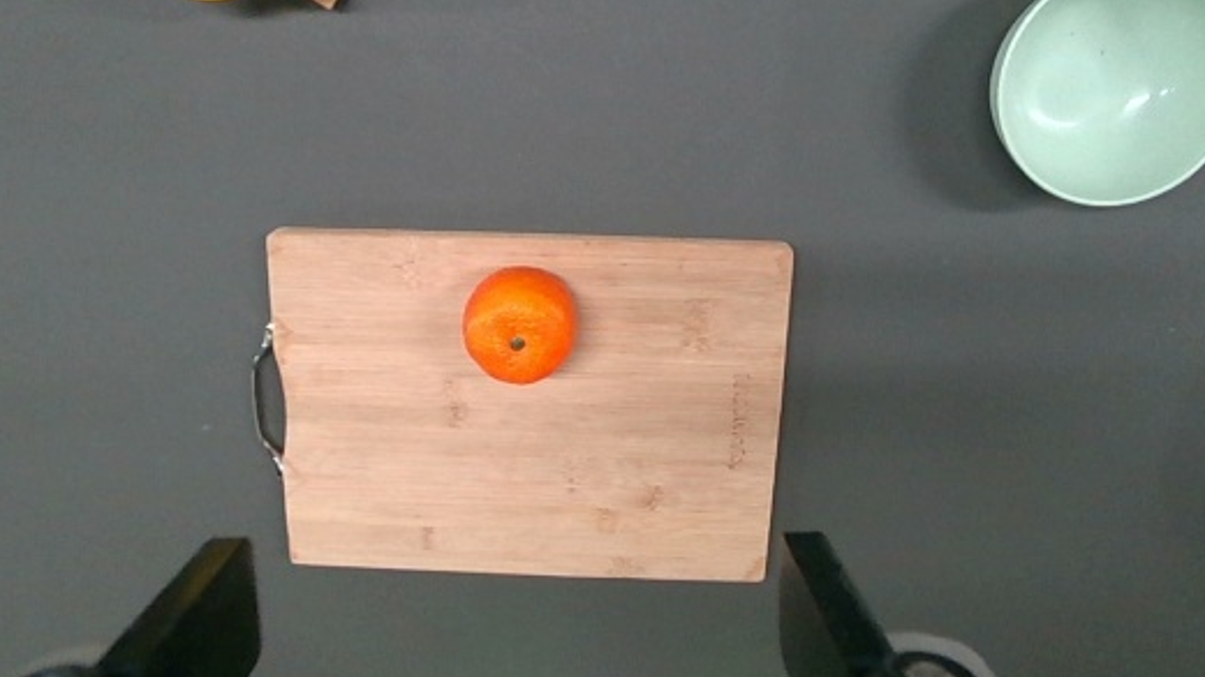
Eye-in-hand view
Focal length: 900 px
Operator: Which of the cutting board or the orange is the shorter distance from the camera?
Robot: orange
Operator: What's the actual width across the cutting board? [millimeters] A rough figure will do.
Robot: 323
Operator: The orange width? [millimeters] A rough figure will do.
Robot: 66
